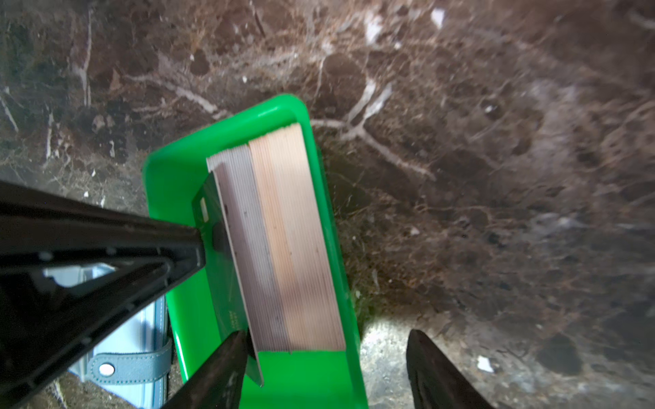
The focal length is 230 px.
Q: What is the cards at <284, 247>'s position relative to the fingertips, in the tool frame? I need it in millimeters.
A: left by 16, up by 34 and forward by 16
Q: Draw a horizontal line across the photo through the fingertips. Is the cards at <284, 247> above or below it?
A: above
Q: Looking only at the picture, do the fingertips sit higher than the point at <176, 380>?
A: yes
